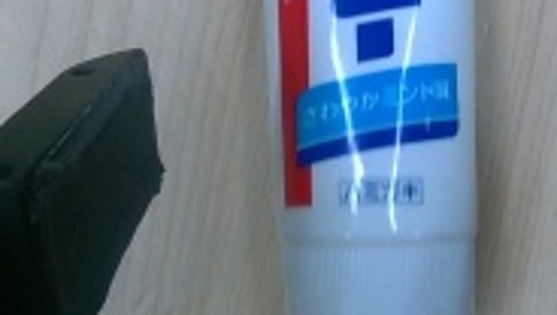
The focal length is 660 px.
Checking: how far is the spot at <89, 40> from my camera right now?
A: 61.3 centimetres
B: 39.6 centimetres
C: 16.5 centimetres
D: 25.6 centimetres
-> C: 16.5 centimetres
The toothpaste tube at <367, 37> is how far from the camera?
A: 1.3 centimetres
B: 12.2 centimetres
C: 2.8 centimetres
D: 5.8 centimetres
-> B: 12.2 centimetres
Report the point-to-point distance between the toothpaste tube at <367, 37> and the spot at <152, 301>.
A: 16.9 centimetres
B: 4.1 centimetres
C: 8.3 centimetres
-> C: 8.3 centimetres
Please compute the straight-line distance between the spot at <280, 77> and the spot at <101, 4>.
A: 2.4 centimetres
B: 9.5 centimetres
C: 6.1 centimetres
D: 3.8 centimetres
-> C: 6.1 centimetres
